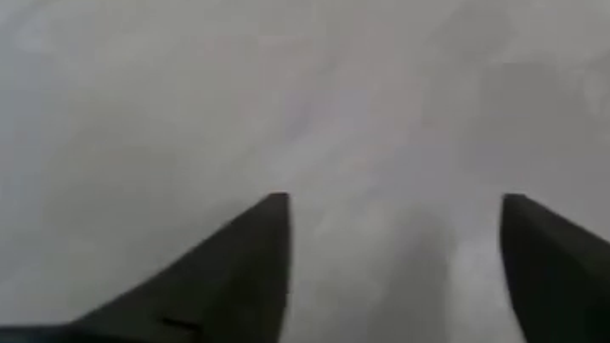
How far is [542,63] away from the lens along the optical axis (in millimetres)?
144

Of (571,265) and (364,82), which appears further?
(364,82)

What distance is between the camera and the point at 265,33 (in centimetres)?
13.4

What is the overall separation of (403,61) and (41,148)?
3.36 inches

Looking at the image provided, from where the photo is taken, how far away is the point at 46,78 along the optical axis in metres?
0.123

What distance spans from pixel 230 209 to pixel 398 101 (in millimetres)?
49

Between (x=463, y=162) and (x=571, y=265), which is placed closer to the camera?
(x=571, y=265)

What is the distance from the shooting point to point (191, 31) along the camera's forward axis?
13.1 cm

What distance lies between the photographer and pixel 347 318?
0.391ft

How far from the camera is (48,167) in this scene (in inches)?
4.65

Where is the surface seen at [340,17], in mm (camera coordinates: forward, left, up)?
(138, -9, 39)

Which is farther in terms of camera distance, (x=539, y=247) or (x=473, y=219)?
(x=473, y=219)

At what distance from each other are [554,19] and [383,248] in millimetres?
84

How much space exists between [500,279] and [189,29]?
0.094 m

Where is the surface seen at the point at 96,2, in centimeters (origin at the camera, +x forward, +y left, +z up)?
(12.9, 4.9, 4.0)

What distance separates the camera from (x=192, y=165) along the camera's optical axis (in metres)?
0.123

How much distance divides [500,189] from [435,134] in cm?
2.1

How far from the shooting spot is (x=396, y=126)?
133mm

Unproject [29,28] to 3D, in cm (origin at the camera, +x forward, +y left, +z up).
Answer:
(12.5, 6.1, 3.2)

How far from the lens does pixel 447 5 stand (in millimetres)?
144

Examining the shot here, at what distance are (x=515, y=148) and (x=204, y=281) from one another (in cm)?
9.5
